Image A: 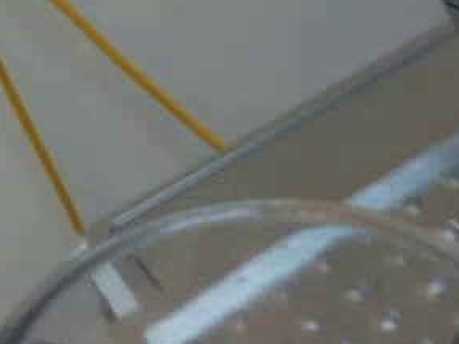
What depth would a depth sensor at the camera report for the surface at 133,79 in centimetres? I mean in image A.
The image puts the surface at 133,79 at a depth of 100.2 centimetres.

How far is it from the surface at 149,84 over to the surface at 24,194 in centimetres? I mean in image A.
The surface at 149,84 and the surface at 24,194 sit about 18.0 centimetres from each other.

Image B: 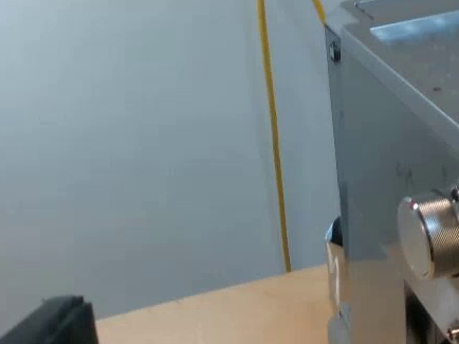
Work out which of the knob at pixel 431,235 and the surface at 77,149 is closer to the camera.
Between the surface at 77,149 and the knob at pixel 431,235, the nearer to the camera turns out to be the knob at pixel 431,235.

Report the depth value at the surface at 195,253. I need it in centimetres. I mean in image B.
The surface at 195,253 lies at roughly 122.0 centimetres from the camera.

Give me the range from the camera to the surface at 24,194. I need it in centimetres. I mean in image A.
The depth of the surface at 24,194 is 103.8 centimetres.

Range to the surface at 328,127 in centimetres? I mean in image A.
The distance from the camera to the surface at 328,127 is 37.1 centimetres.

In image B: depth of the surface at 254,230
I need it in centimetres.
The distance between the camera and the surface at 254,230 comes out to 122.0 centimetres.

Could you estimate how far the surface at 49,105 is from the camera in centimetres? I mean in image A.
The camera depth at the surface at 49,105 is 100.7 centimetres.

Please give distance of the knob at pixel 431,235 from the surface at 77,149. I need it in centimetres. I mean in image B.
The direct distance between the knob at pixel 431,235 and the surface at 77,149 works out to 89.7 centimetres.

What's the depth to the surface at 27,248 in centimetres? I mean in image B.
The range from the camera to the surface at 27,248 is 114.7 centimetres.

